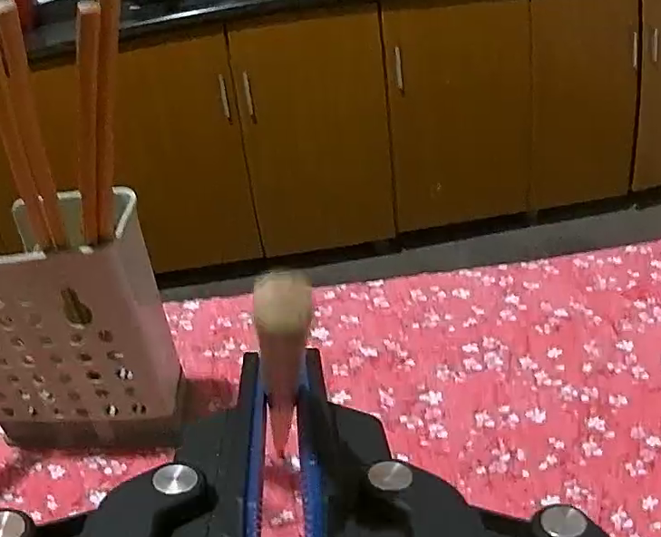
Of the point at <508, 182> and the point at <377, 346>, the lower depth value goes to the point at <377, 346>.
The camera depth at the point at <234, 170> is 1.45 m.
The distance between the camera and the point at <402, 233> comes out to 1.74 m.
Seen from the camera, the point at <442, 118> lies at a depth of 1.45 m.
From the lens, the point at <398, 155> is about 1.49 m away.
The point at <374, 296> has a depth from the camera of 0.44 m.
